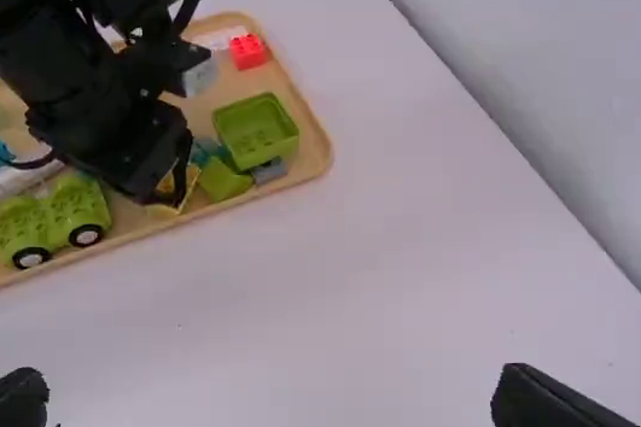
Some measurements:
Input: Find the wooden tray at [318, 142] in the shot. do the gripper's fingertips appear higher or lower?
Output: lower
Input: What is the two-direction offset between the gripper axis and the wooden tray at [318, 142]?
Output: 0.045 m to the right; 0.062 m down
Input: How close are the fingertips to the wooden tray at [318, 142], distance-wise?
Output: 0.386 m
